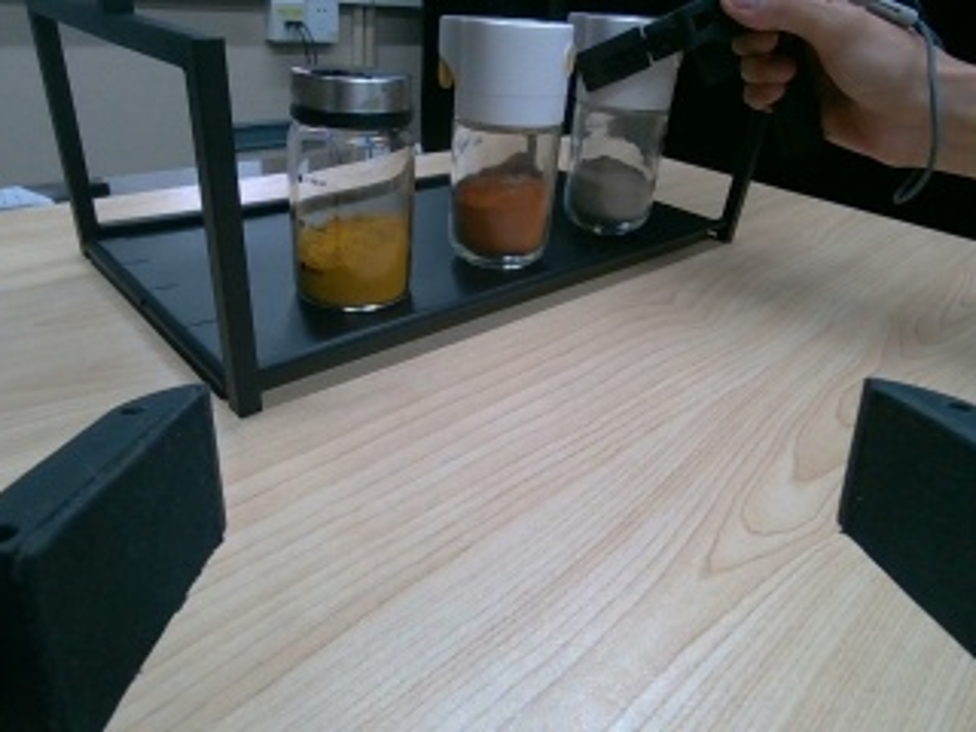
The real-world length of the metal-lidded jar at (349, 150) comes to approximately 5 inches.
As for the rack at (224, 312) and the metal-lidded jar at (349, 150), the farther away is the metal-lidded jar.
